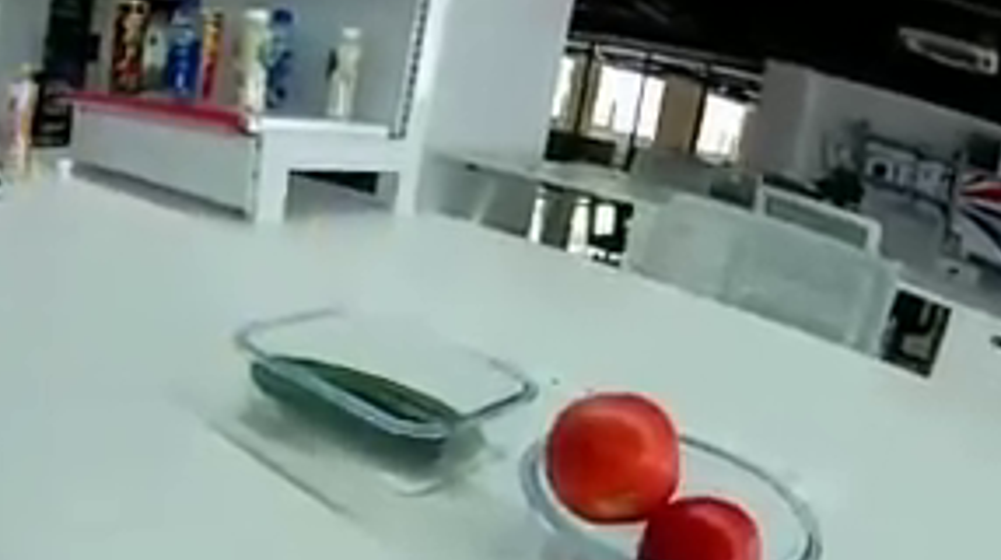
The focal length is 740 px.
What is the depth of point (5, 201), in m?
1.076
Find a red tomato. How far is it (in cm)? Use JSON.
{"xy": [614, 449], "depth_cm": 37.6}
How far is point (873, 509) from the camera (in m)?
0.537
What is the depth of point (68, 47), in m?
5.547
